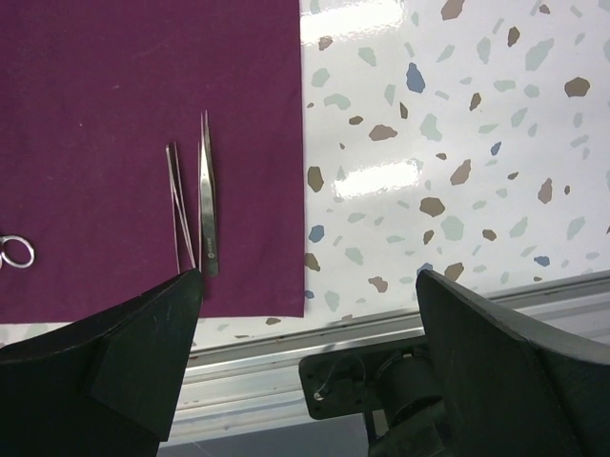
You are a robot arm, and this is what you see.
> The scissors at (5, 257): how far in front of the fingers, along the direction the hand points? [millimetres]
96 mm
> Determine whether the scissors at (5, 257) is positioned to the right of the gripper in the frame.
no
